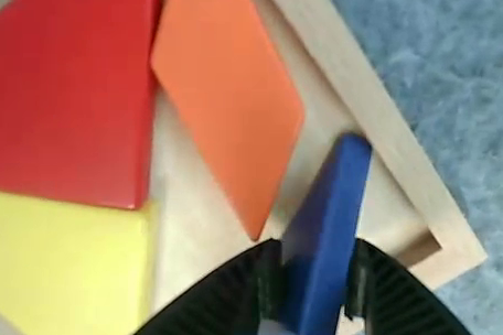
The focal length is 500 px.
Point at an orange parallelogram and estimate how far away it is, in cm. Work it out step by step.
Pixel: (222, 86)
Endpoints: (168, 94), (275, 46)
Span in the image = sqrt((275 - 168)^2 + (94 - 46)^2) = 117 px
Physical span: about 2.5 cm
Depth = focal length * physical span / span in the image = 500 * 2.5 / 117 = 10.7 cm
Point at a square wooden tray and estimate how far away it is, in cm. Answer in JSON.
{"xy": [365, 115], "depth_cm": 11.4}
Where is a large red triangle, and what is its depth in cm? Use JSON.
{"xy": [61, 86], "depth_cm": 10.5}
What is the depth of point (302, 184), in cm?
12.5
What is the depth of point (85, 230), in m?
0.119
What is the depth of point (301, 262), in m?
0.113
